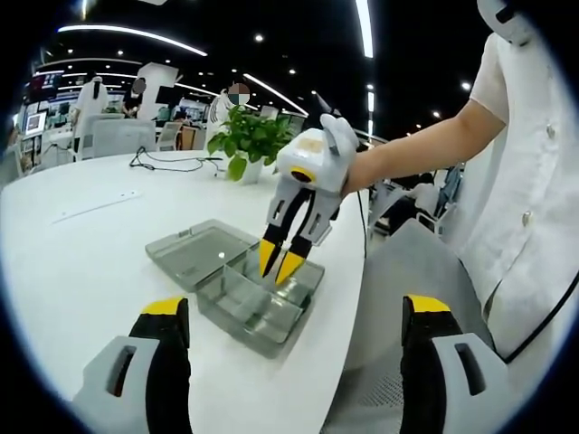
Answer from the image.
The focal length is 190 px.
camera-to-spot at (366, 126) distance ... 4.68 m.
the box at (244, 330)/the spot at (449, 189) closer to camera ... The box at (244, 330).
the spot at (449, 189) to the spot at (261, 147) straight line ... 2.61 m.
depth at the spot at (261, 147) ... 0.67 m.
farther from lens, the spot at (429, 107) or the spot at (449, 191) ... The spot at (429, 107).
closer to viewer the spot at (332, 325) vs the spot at (143, 189) ... The spot at (332, 325).
measured distance the spot at (332, 325) to the box at (244, 330) ... 0.14 m.
distance from the spot at (143, 189) to the spot at (429, 107) ... 4.84 m.
